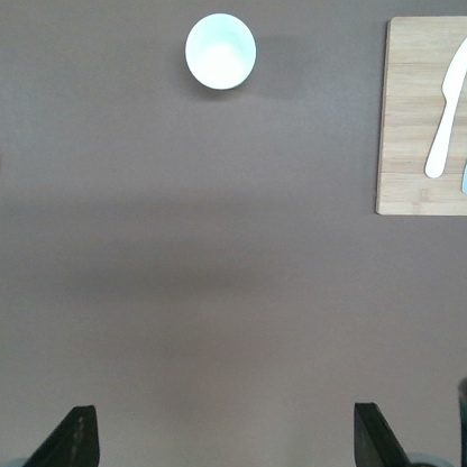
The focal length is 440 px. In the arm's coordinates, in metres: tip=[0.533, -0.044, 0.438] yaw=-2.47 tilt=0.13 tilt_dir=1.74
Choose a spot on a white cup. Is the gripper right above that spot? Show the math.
White cup: at (220, 48)
Going straight down, the gripper lands at: (263, 222)
Error right in the image ≈ -0.046 m
Error up in the image ≈ 0.208 m
Image right, in the arm's axes = (cos(yaw), sin(yaw)) = (cos(-2.47), sin(-2.47)) = (-0.783, -0.622)
Image up, in the arm's axes = (-sin(yaw), cos(yaw)) = (0.622, -0.783)
Move = error right × image right + error up × image up = -0.046 × (-0.783, -0.622) + 0.208 × (0.622, -0.783) = (0.165, -0.134) m
Target = tip + move = (0.533, -0.044) + (0.165, -0.134) = (0.698, -0.178) m
Length of the move = √(0.165² + (-0.134)²) = 0.213 m
Lined up (within 0.02 m)? 0.213 ≥ 0.02, so no
